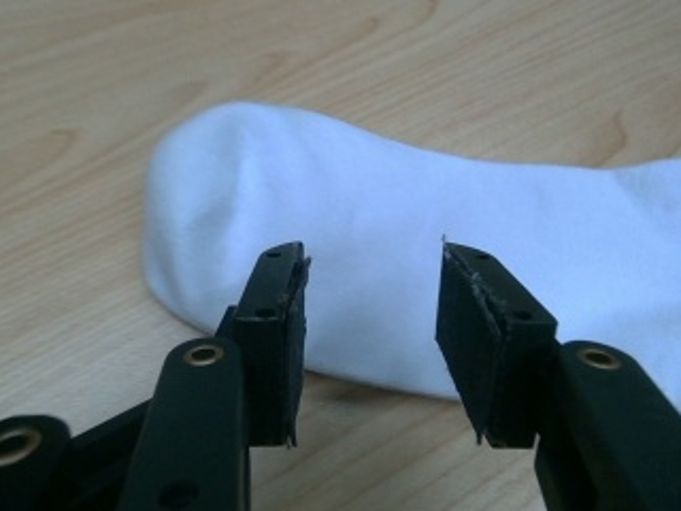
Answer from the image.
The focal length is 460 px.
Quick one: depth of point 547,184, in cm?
15.9 cm
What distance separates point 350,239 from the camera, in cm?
13.7 cm
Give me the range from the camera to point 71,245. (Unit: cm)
13.8 cm
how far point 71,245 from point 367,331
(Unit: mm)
93 mm
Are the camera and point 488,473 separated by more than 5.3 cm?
Yep
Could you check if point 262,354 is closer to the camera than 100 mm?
Yep
